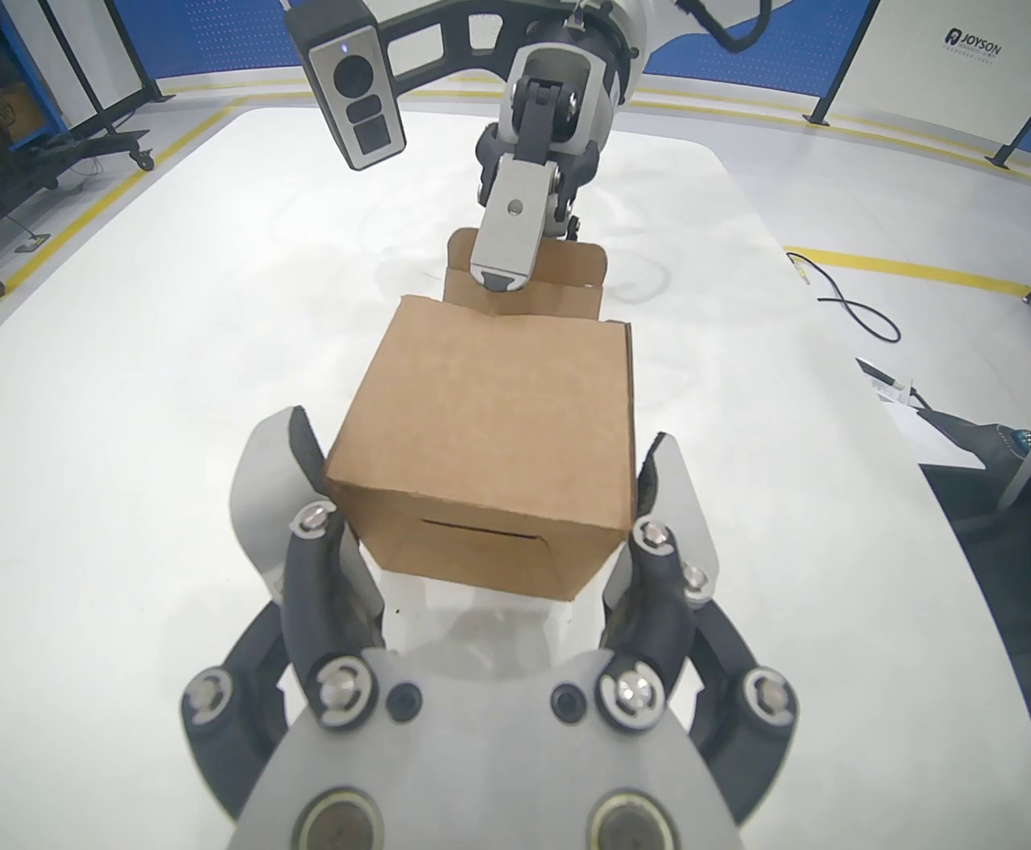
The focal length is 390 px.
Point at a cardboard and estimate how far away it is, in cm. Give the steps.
Position in the image: (481, 459)
Edge pixels: (341, 428), (633, 467)
Apparent size = sqrt((633 - 341)^2 + (467 - 428)^2) = 295 px
Real size ≈ 8.0 cm
Depth = focal length * real size / apparent size = 390 * 8.0 / 295 = 10.6 cm
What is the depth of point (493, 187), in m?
0.153
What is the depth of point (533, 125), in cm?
14.8
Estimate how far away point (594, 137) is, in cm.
17.3
